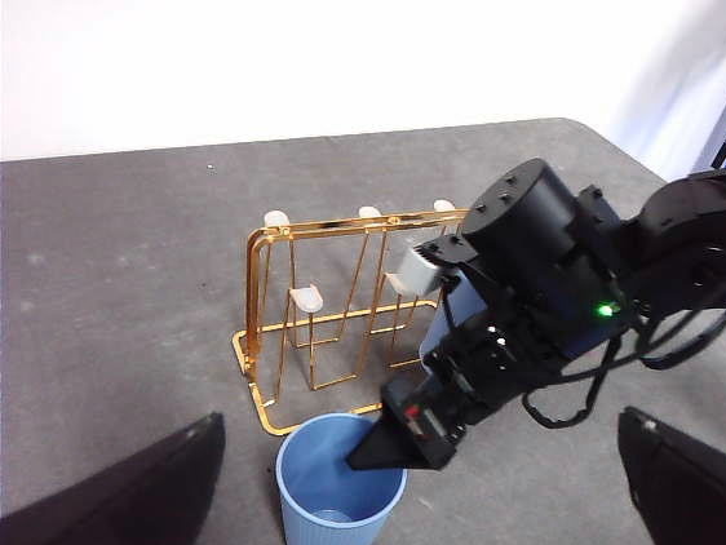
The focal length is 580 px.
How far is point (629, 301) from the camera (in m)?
0.323
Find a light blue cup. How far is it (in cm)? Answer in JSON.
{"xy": [337, 506], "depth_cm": 46.3}
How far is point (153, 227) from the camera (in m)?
0.682
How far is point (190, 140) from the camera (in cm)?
79.4
